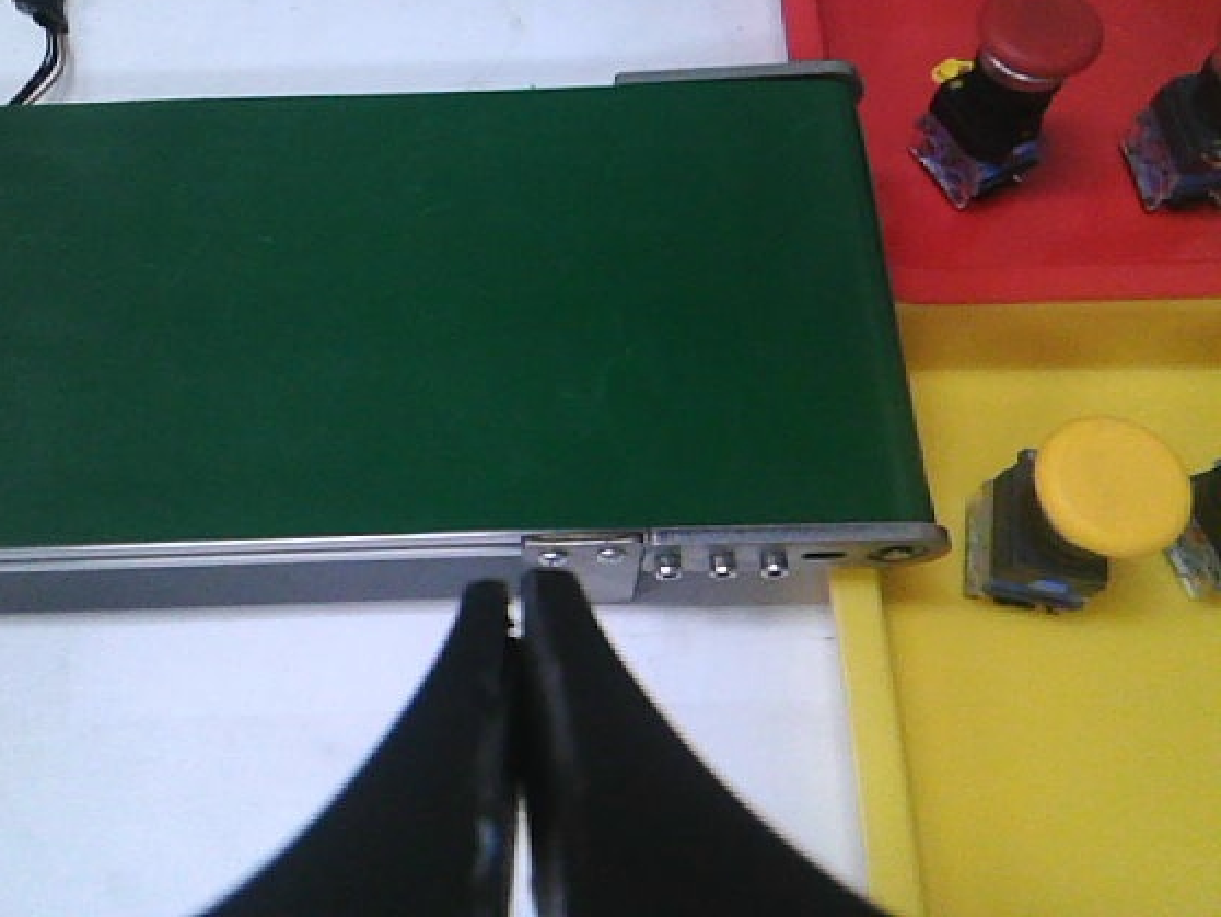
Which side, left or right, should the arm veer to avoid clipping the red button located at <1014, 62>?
Left
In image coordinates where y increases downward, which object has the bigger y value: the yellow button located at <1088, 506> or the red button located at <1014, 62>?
The yellow button
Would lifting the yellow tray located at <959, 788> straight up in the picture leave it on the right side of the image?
Yes
